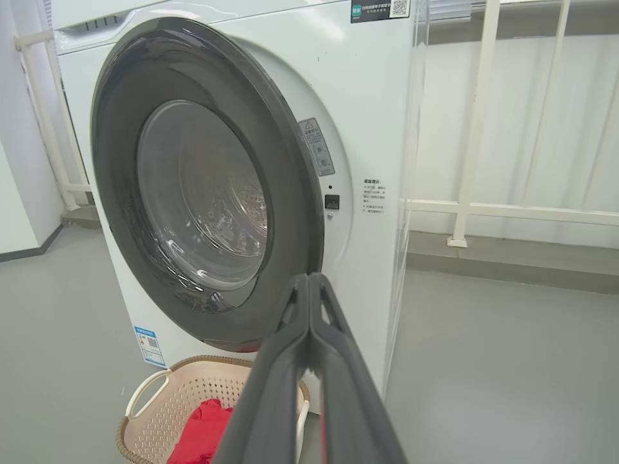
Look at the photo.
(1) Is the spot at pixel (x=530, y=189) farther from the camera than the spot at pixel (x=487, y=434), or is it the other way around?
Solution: the spot at pixel (x=530, y=189)
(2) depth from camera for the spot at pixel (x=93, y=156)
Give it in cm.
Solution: 56.7 centimeters
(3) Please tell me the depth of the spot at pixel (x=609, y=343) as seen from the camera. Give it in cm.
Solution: 85.4 centimeters
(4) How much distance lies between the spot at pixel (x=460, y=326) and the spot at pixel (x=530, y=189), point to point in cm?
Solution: 67.9 centimeters
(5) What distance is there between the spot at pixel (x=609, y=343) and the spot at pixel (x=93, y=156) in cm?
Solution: 133.5 centimeters
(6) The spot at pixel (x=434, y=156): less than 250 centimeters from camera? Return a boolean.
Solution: true
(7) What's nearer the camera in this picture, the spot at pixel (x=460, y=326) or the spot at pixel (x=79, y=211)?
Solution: the spot at pixel (x=460, y=326)
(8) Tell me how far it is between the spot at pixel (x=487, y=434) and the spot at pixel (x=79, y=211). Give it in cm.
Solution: 241.6 centimeters
